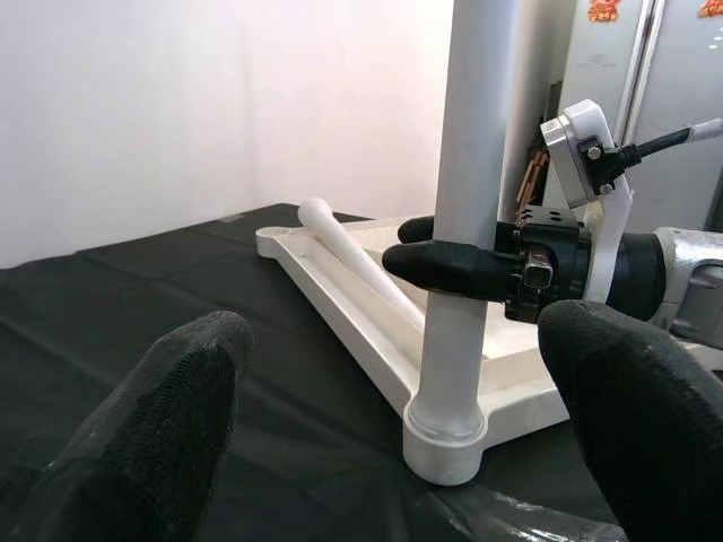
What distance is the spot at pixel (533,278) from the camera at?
23.2 centimeters
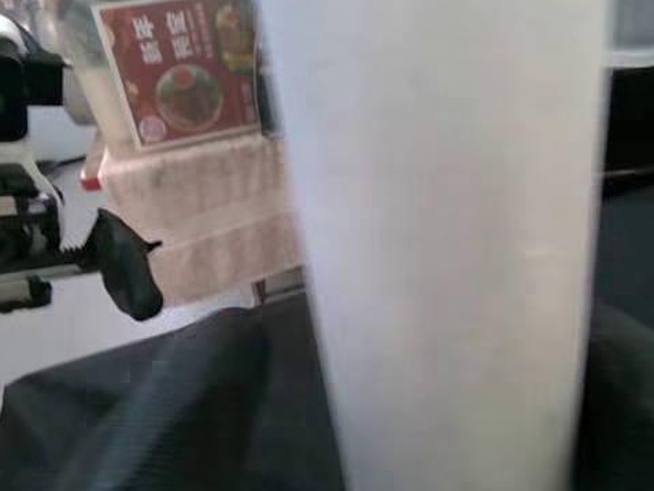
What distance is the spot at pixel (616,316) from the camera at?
7.7 centimeters
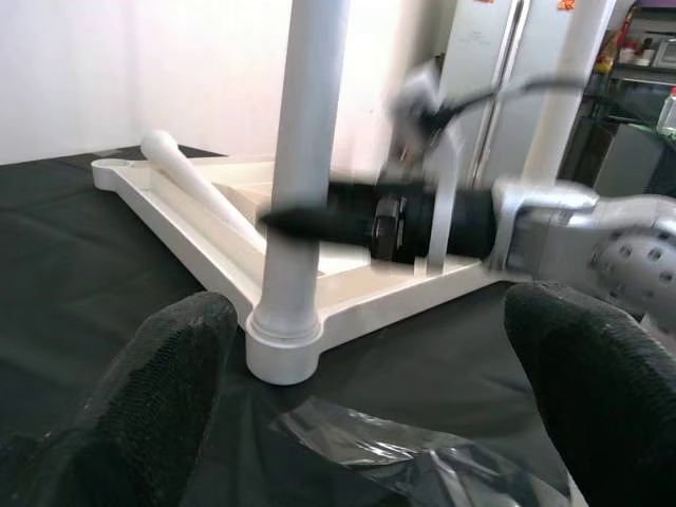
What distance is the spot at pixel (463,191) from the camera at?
25.5 centimeters
